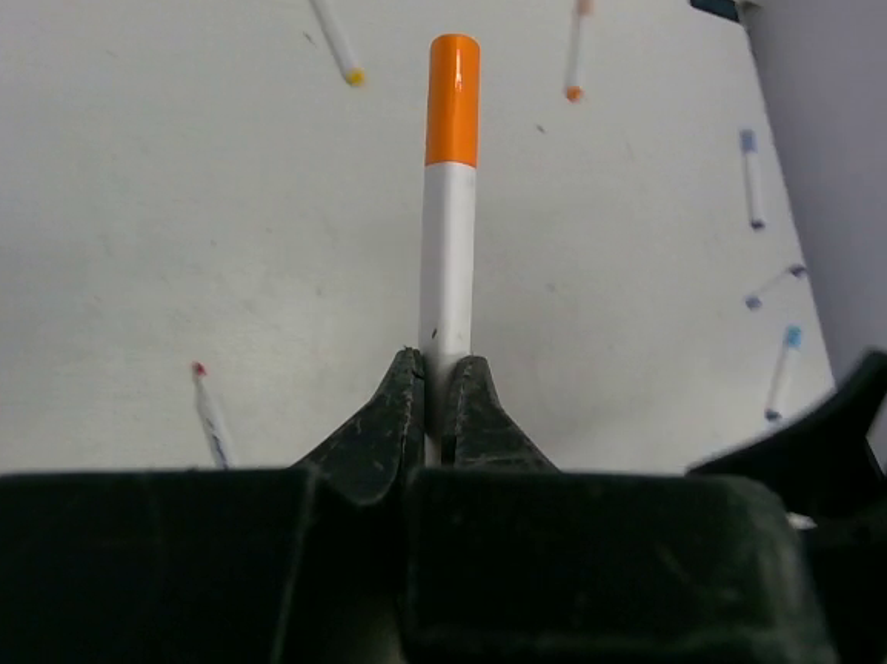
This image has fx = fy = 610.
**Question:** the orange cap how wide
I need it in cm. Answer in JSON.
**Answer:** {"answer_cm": 1.2}

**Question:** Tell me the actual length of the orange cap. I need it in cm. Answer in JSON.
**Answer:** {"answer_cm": 3.0}

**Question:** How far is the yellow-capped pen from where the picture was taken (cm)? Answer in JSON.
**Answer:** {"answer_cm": 42.5}

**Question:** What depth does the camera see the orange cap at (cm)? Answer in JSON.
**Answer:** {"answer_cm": 13.9}

